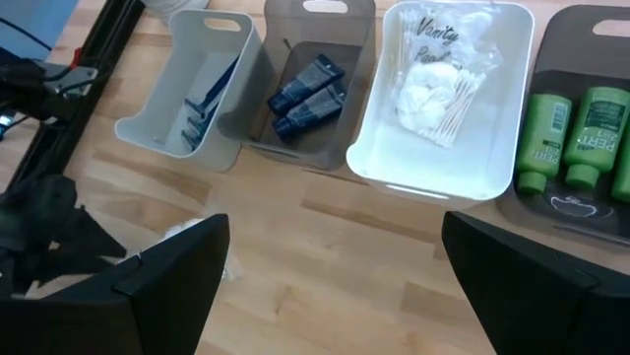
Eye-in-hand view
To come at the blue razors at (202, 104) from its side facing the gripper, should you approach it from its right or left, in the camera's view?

right

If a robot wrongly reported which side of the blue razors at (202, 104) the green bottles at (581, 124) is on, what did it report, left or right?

left

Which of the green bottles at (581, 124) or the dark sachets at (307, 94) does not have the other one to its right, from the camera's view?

the green bottles

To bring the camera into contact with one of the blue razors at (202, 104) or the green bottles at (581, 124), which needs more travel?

the blue razors

